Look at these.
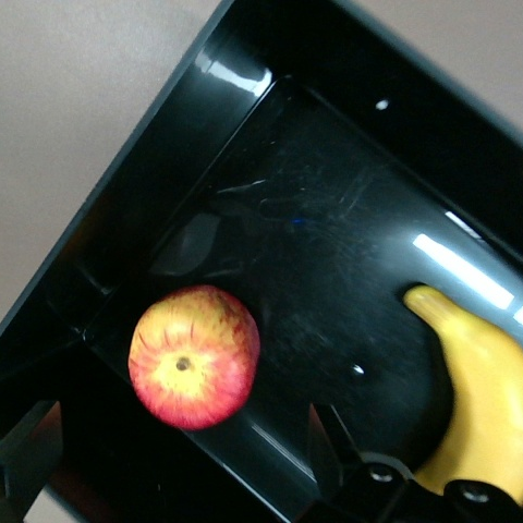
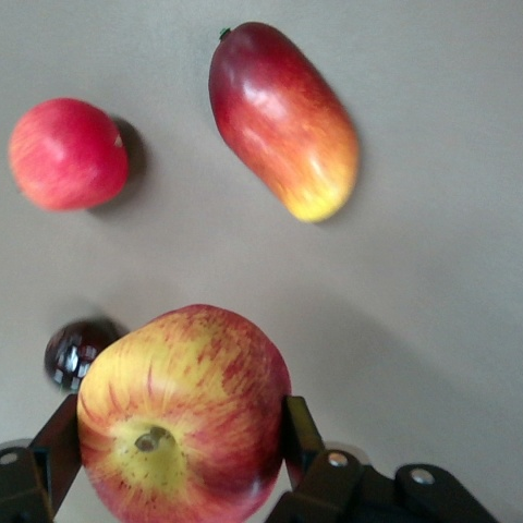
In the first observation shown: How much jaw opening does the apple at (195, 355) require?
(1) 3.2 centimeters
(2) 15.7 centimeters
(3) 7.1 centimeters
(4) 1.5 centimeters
(3)
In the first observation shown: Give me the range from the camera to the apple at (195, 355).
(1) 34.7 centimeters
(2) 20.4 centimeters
(2)
